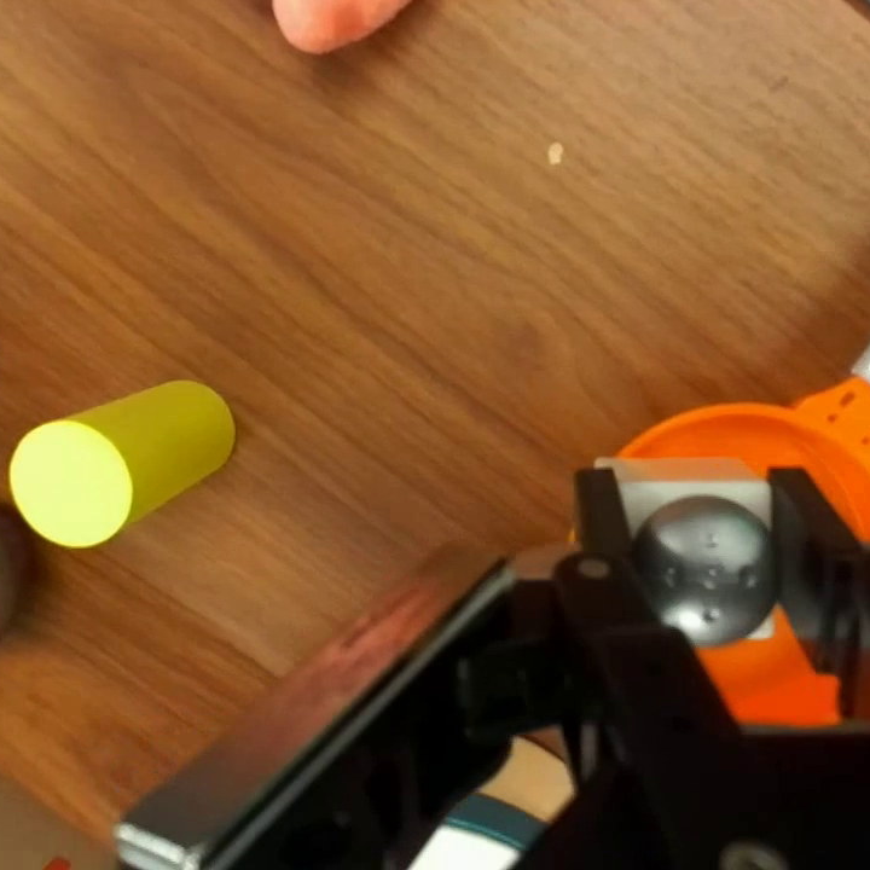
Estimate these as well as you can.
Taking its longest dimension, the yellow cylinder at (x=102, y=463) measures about 62 mm.
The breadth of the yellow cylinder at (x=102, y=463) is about 30 mm.
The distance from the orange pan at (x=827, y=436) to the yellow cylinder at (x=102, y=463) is 174 mm.
